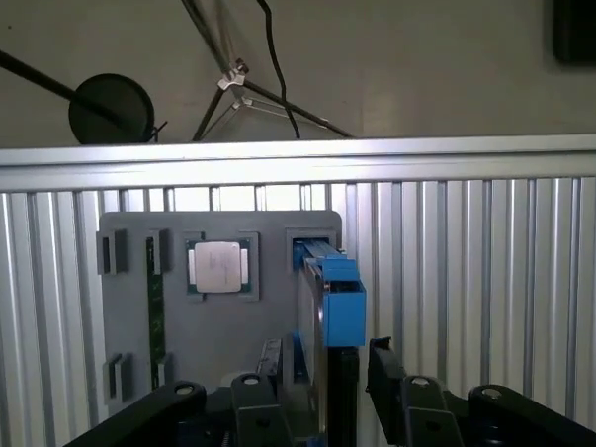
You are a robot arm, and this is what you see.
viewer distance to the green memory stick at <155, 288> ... 32 centimetres
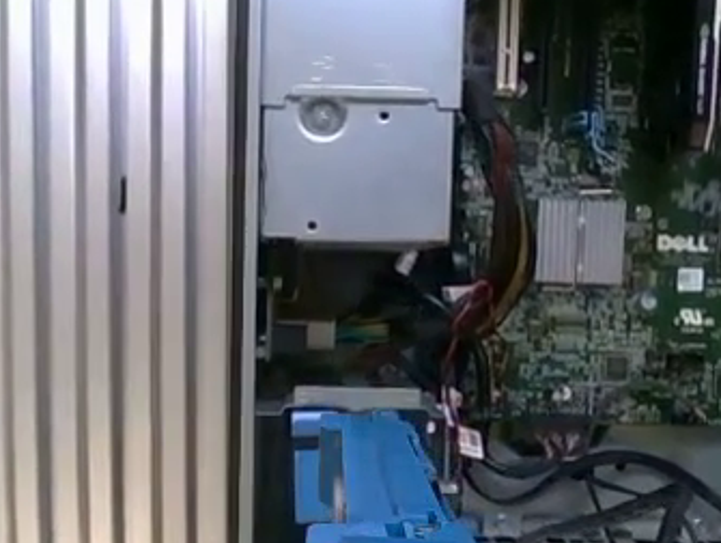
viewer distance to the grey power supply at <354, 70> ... 29 centimetres
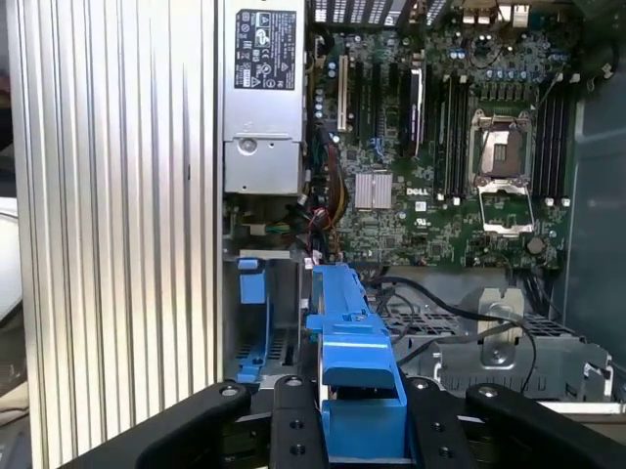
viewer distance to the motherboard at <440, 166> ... 48 centimetres
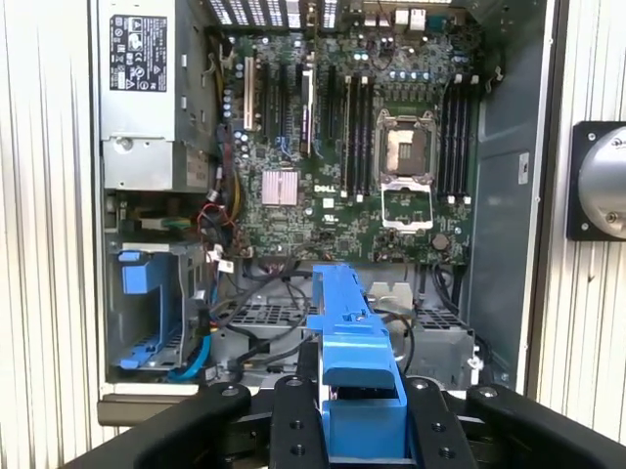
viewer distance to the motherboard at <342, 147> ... 49 centimetres
